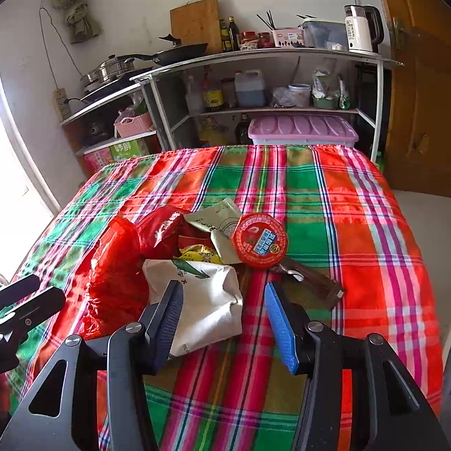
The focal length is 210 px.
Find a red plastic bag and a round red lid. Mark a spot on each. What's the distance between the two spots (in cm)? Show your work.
Red plastic bag: at (116, 295), depth ≈ 14.7 cm
Round red lid: at (259, 238), depth ≈ 17.2 cm
Gap in the image plane ≈ 12.0 cm
Depth gap = 17.2 − 14.7 = 2.5 cm
Straight-line distance = √(gap in the image plane² + depth gap²) = √(12.0² + 2.5²) = 12.3 cm
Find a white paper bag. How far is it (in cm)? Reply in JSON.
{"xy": [213, 299], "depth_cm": 14.7}
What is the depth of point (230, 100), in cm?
103.6
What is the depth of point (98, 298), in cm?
13.7
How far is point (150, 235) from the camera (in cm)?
20.7
